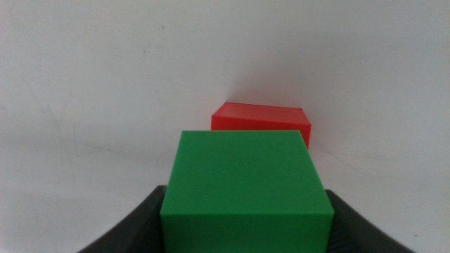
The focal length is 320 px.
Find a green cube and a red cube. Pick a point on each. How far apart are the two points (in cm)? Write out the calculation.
Green cube: at (245, 185), depth ≈ 10.0 cm
Red cube: at (261, 121), depth ≈ 15.7 cm
Difference across the image ≈ 2.5 cm
Depth difference = 15.7 - 10.0 = 5.7 cm
Total distance = sqrt(difference across the image^2 + depth difference^2) = sqrt(2.5^2 + 5.7^2) = 6.2 cm
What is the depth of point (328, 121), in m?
0.20
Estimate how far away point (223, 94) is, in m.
0.20
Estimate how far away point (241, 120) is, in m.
0.16
